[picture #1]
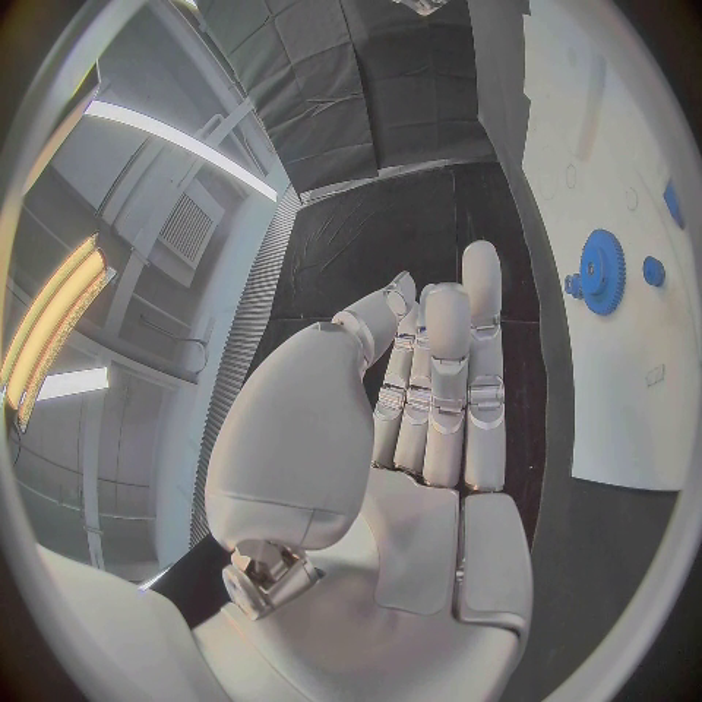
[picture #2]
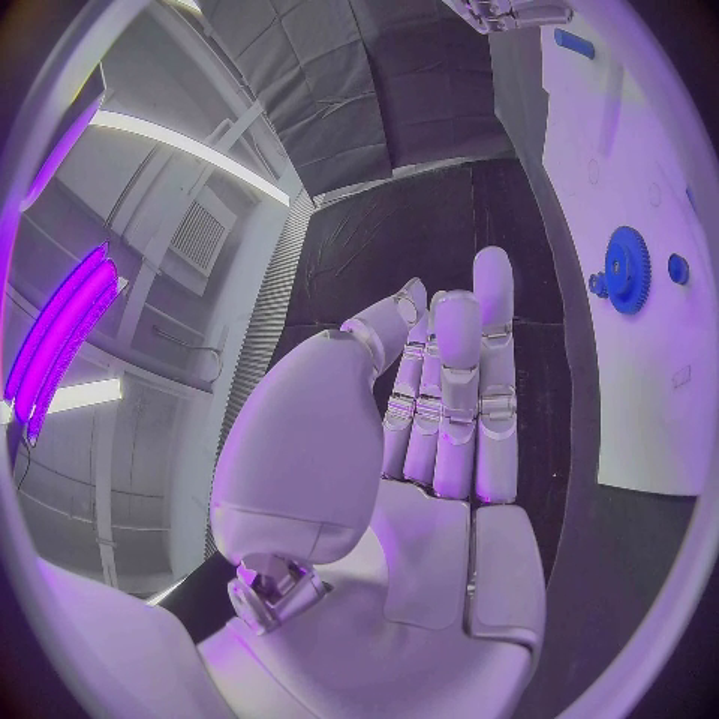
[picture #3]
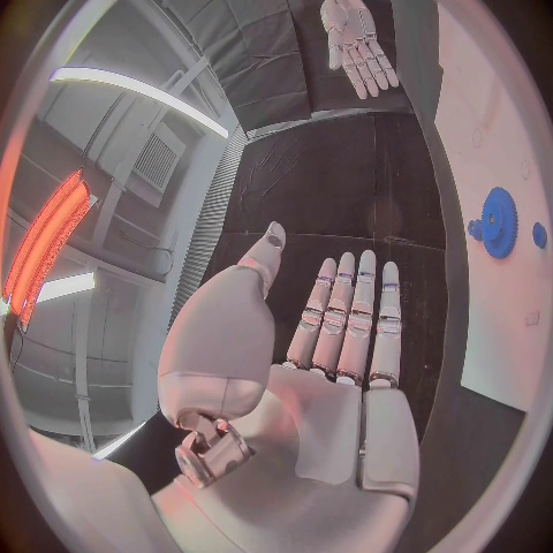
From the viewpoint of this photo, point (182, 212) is 62.2 inches away.
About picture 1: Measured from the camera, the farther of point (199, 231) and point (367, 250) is point (199, 231).
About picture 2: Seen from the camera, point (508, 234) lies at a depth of 25.7 inches.
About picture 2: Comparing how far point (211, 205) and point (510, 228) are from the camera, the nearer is point (510, 228).
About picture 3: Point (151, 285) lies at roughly 57.1 inches from the camera.
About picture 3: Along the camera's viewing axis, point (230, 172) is 51.9 inches out.
